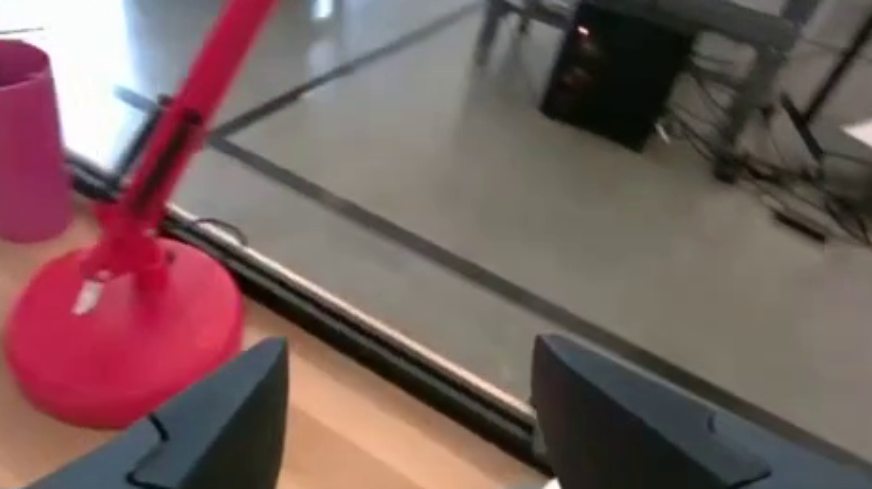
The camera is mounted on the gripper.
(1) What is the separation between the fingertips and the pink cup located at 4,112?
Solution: 0.382 m.
